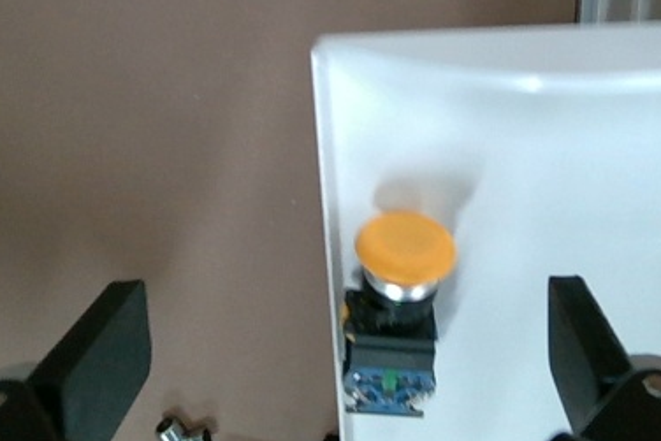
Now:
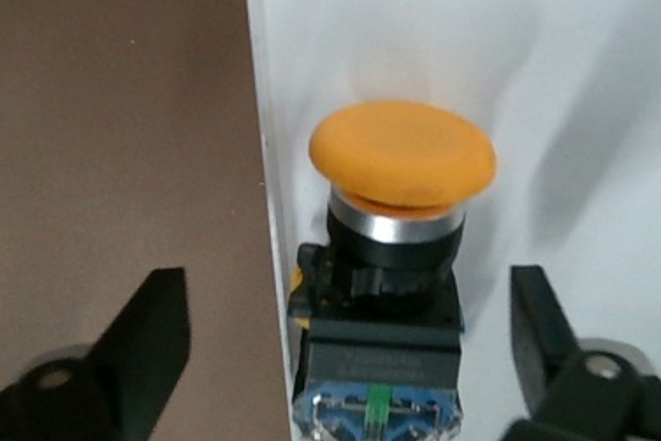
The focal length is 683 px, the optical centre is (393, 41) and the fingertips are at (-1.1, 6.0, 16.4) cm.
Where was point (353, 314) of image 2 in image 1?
[377, 333]
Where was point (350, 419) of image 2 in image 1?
[374, 387]
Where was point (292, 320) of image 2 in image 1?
[343, 334]
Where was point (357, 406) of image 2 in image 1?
[378, 380]
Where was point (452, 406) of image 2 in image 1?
[430, 381]
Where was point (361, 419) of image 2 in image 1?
[380, 387]
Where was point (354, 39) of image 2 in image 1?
[376, 177]
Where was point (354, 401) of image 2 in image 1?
[376, 378]
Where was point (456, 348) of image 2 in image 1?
[432, 350]
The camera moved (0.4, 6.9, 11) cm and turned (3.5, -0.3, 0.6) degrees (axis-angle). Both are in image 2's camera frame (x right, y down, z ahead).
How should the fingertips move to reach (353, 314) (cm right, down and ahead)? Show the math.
In image 1: (377, 333)
Lens distortion: small
Corrected for the turn = (377, 333) rotated by (-3.5, 0.3, -0.6) degrees = (384, 384)
Parallax in y = 384 − 314 = 70 px
Pixels from centre = 384 − 41 = 343 px
Depth = (focal length × move down − pixels from centre × move ahead) ÷ parallax = (683 × 6.9 − 343 × 11) ÷ 70 = (4712.7 − 3773) ÷ 70 = 939.7 ÷ 70 = 13.4 cm
Right of the camera = (x − centre x) × depth ÷ focal length = (353 − 393) × 13.4 ÷ 683 = -0.8 cm
Down from the camera = (y − centre y) × depth ÷ focal length = (314 − 41) × 13.4 ÷ 683 = 5.4 cm
Offset = (right, down, depth) − fingertips = (-0.8, 5.4, 13.4) − (-1.1, 6.0, 16.4) = (0.3, -0.6, -3.0) cm
Between the fingers? maybe
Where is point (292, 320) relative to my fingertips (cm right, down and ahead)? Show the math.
In image 1: (343, 334)
Lens distortion: small
Corrected for the turn = (343, 334) rotated by (-3.5, 0.3, -0.6) degrees = (349, 385)
Parallax in y = 385 − 320 = 65 px
Pixels from centre = 385 − 41 = 344 px
Depth = (focal length × move down − pixels from centre × move ahead) ÷ parallax = (683 × 6.9 − 344 × 11) ÷ 65 = (4712.7 − 3784) ÷ 65 = 928.7 ÷ 65 = 14.3 cm
Right of the camera = (x − centre x) × depth ÷ focal length = (292 − 393) × 14.3 ÷ 683 = -2.1 cm
Down from the camera = (y − centre y) × depth ÷ focal length = (320 − 41) × 14.3 ÷ 683 = 5.8 cm
Offset = (right, down, depth) − fingertips = (-2.1, 5.8, 14.3) − (-1.1, 6.0, 16.4) = (-1.0, -0.2, -2.1) cm
Between the fingers? yes
